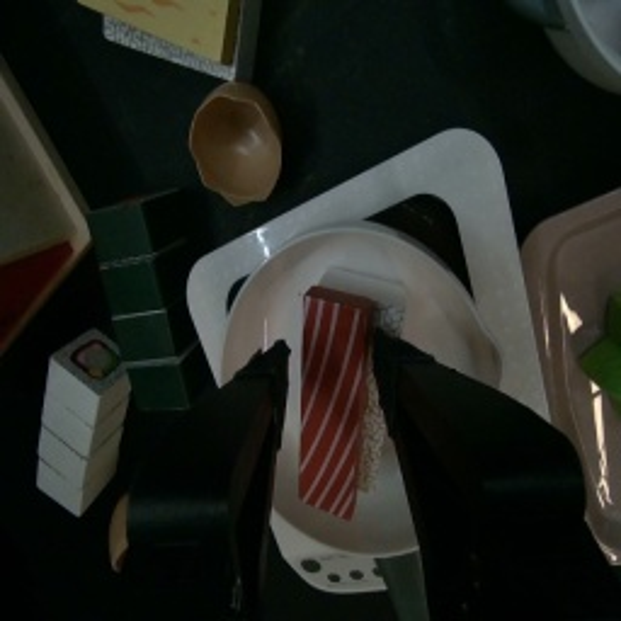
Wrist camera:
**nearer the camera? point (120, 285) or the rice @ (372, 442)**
the rice @ (372, 442)

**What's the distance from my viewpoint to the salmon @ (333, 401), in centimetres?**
about 14.8 centimetres

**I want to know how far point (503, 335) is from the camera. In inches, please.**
about 6.2 inches

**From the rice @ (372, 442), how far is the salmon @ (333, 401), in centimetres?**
about 2.8 centimetres

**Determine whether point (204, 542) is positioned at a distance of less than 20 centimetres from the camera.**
yes

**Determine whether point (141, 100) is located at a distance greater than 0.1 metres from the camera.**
yes

